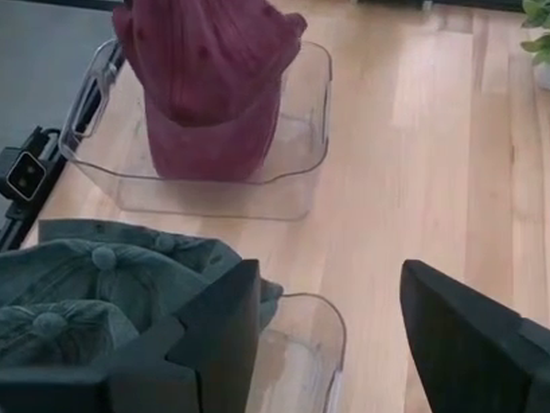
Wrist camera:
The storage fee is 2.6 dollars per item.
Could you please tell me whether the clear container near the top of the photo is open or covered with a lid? It is open, with no lid on it.
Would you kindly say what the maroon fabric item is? It is a baseball-style cap.
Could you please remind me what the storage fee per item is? The storage fee is 2.6 dollars per item.
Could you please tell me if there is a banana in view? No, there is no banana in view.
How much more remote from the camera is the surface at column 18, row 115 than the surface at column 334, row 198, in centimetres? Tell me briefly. The surface at column 18, row 115 is 122.7 centimetres farther back.
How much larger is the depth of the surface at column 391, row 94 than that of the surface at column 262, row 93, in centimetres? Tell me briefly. Estimated 10.2 centimetres.
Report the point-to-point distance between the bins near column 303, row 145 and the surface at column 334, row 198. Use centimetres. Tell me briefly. 8.1 centimetres
